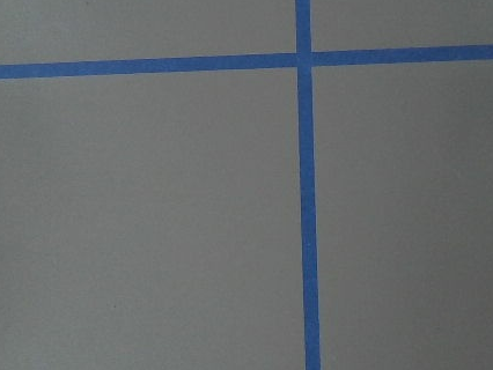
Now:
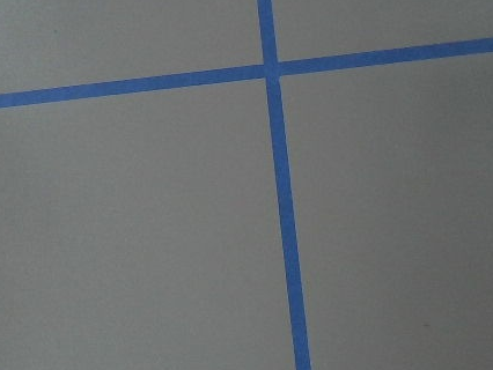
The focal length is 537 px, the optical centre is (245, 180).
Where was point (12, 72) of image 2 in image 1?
[41, 42]
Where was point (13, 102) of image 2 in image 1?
[40, 73]
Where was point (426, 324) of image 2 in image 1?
[439, 328]
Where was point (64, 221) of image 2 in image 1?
[84, 196]
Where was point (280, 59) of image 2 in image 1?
[314, 49]
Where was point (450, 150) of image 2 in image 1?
[480, 156]
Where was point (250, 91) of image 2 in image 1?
[280, 80]
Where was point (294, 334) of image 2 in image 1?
[306, 327]
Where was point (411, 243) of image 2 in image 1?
[431, 246]
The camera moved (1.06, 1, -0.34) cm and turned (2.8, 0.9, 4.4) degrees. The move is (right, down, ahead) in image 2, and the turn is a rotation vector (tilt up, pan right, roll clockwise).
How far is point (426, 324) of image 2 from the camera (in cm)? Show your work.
Match in image 1: (439, 328)
Lens distortion: small
With the camera's turn undone = (439, 328) rotated by (-2.8, -0.9, -4.4) degrees = (444, 340)
Parallax in x = 444 - 426 = 18 px
Pixels from centre = 444 - 245 = 199 px
Depth = (focal length * move right - pixels from centre * move ahead) / parallax = (537 * 1.06 - 199 * (-0.34)) / 18 = (569.22 - (-67.66)) / 18 = 636.88 / 18 = 35.4 cm
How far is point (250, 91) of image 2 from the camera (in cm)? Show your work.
Match in image 1: (280, 80)
Lens distortion: small
With the camera's turn undone = (280, 80) rotated by (-2.8, -0.9, -4.4) degrees = (265, 105)
Parallax in x = 265 - 250 = 15 px
Pixels from centre = 265 - 245 = 20 px
Depth = (focal length * move right - pixels from centre * move ahead) / parallax = (537 * 1.06 - 20 * (-0.34)) / 15 = (569.22 - (-6.8)) / 15 = 576.02 / 15 = 38.4 cm
